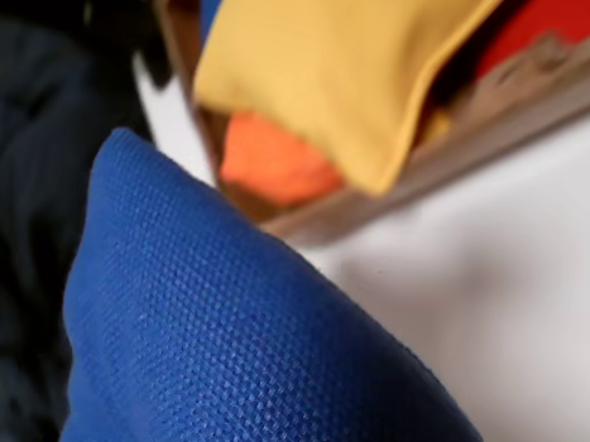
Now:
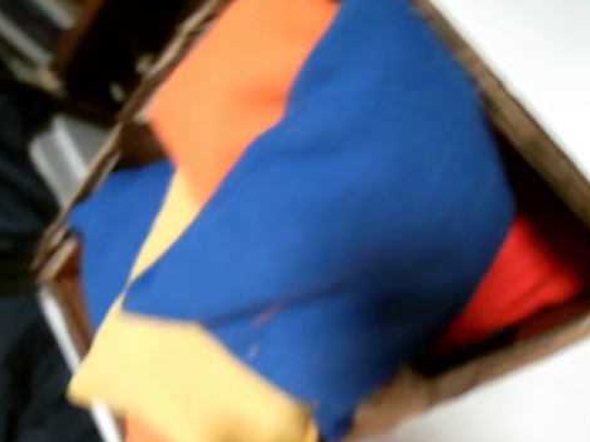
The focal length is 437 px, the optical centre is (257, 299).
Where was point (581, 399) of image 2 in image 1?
out of view
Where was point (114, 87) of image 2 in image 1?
out of view
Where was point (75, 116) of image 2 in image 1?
out of view
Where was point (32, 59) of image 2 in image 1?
out of view
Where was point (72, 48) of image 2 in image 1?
out of view
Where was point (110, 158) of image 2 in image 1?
out of view
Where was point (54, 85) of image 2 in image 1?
out of view
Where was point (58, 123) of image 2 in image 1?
out of view
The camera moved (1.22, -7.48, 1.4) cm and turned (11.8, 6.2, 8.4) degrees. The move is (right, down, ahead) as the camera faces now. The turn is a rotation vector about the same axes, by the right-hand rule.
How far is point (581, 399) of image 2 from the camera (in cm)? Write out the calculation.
Same point in image 1: out of view, so can't triangulate
Depth by eye ≈ 16.5 cm
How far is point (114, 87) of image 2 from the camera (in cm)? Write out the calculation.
Same point in image 1: out of view, so can't triangulate
Depth by eye ≈ 79.2 cm
